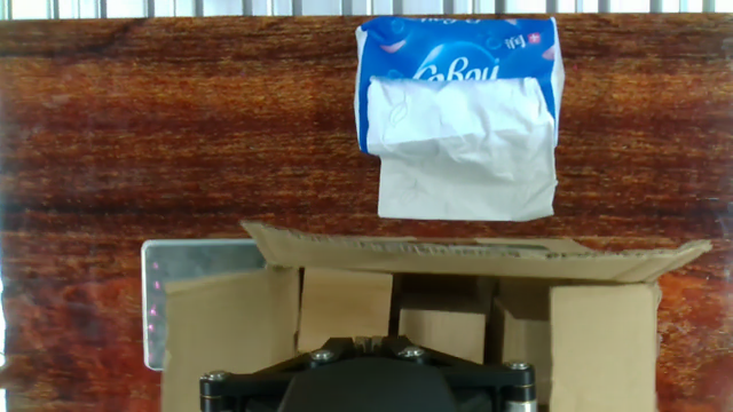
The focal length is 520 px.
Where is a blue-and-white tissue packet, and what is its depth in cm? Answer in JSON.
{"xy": [462, 78], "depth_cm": 36.4}
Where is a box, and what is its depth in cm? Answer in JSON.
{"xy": [574, 287], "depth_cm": 27.1}
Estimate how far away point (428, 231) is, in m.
0.423
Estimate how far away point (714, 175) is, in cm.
41.1
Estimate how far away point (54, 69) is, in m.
0.428
